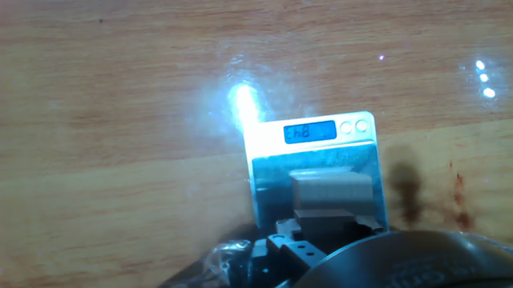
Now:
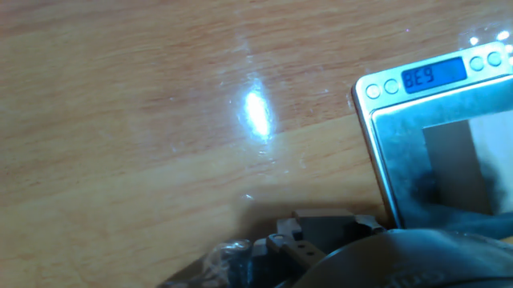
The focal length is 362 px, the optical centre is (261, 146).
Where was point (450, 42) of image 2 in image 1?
[332, 105]
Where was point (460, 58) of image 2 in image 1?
[333, 121]
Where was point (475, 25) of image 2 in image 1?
[357, 93]
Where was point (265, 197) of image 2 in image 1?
[160, 210]
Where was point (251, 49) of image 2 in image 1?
[166, 86]
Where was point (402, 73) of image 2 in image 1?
[285, 126]
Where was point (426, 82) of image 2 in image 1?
[302, 137]
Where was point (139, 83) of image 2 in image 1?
[70, 102]
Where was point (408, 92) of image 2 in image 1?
[287, 142]
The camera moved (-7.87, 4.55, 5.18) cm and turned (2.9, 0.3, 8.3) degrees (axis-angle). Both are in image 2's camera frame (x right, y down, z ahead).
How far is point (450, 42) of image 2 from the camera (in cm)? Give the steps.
Match in image 1: (332, 105)
Lens distortion: small
With the camera's turn undone = (332, 105) rotated by (-2.9, -0.3, -8.3) degrees = (324, 114)
Shift in x = 324 - 450 = -126 px
Pixels from centre = 324 - 261 = 63 px
Depth = (focal length · move right - pixels from centre · move ahead) / shift = (362 · (-7.87) - 63 · 5.18) / (-126) = (-2848.94 - 326.34) / (-126) = -3175.28 / (-126) = 25.2 cm
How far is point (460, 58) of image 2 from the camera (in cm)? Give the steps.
Match in image 1: (333, 121)
Lens distortion: small
With the camera's turn undone = (333, 121) rotated by (-2.9, -0.3, -8.3) degrees = (328, 129)
Shift in x = 328 - 460 = -132 px
Pixels from centre = 328 - 261 = 67 px
Depth = (focal length · move right - pixels from centre · move ahead) / shift = (362 · (-7.87) - 67 · 5.18) / (-132) = (-2848.94 - 347.06) / (-132) = -3196 / (-132) = 24.2 cm
